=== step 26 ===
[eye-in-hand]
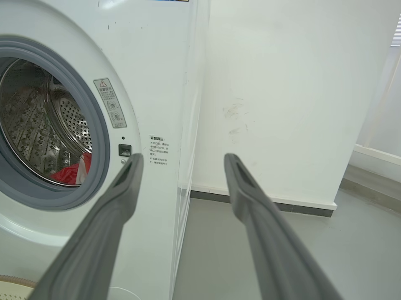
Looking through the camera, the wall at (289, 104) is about 89.4 centimeters away.
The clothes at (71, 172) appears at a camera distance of 59.4 centimeters.
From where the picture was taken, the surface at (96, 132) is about 33.8 centimeters away.
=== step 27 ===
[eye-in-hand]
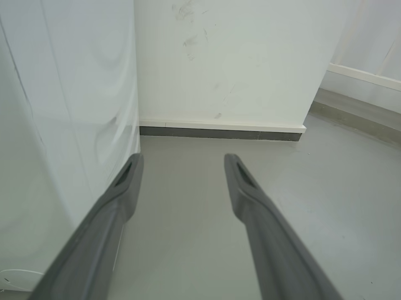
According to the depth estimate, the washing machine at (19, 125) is 13.7 centimeters from the camera.
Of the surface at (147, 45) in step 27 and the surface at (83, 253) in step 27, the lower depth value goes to the surface at (83, 253) in step 27.
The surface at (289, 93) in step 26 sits 87.9 centimeters from the camera.
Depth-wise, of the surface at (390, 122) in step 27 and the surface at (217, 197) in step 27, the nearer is the surface at (217, 197) in step 27.
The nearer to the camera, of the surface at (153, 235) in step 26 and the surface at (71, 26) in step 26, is the surface at (71, 26) in step 26.
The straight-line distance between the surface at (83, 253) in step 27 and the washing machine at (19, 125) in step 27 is 13.6 centimeters.
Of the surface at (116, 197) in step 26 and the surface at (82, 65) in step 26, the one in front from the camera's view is the surface at (116, 197) in step 26.
